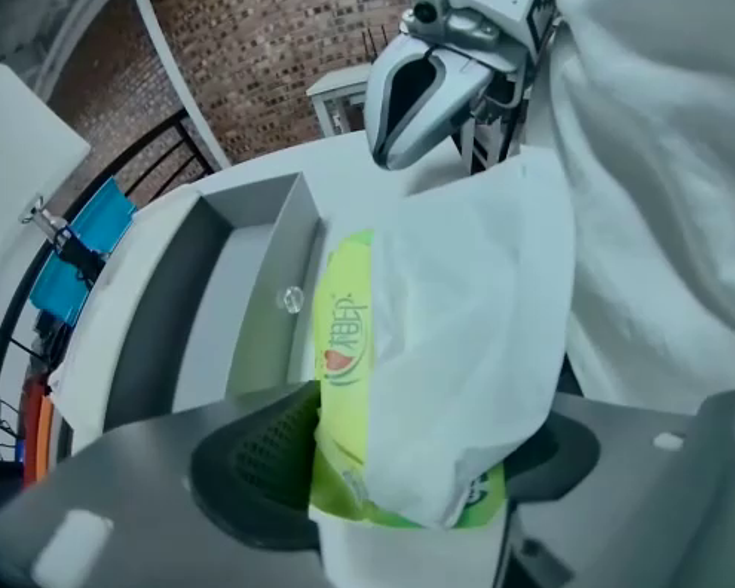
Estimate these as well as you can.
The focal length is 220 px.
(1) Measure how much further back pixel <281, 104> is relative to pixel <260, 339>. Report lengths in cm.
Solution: 133.2 cm
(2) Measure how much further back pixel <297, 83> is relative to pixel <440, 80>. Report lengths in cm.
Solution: 120.6 cm
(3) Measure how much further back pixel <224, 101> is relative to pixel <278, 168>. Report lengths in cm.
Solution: 105.1 cm
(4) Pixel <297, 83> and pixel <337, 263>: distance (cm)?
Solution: 209.2 cm
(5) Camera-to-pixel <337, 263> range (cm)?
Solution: 11.8 cm
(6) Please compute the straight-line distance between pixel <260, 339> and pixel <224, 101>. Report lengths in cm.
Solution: 240.8 cm
